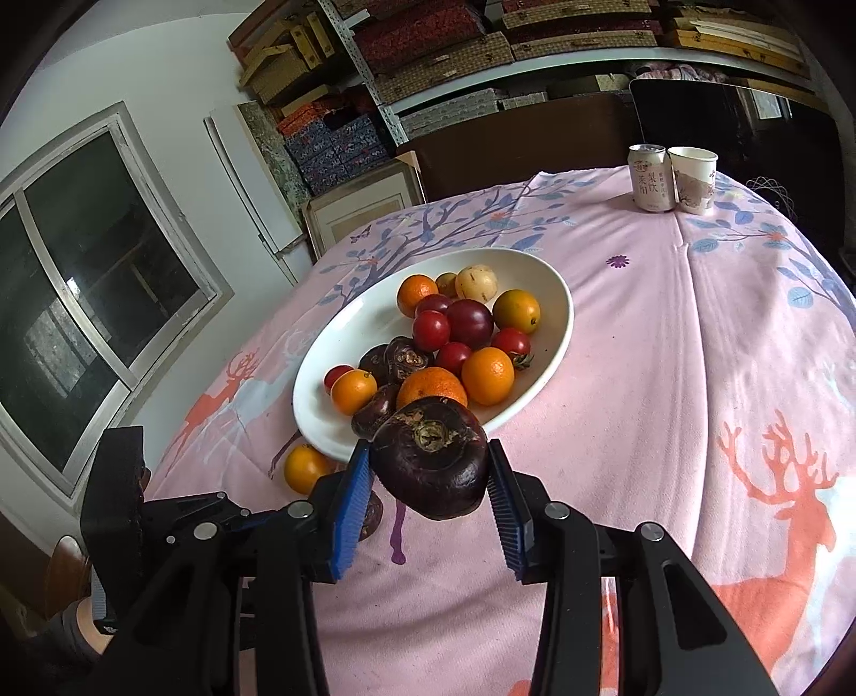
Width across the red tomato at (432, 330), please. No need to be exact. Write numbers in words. three centimetres
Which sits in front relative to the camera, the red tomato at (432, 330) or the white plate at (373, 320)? the red tomato
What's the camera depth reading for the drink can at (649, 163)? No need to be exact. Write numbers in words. twenty-nine centimetres
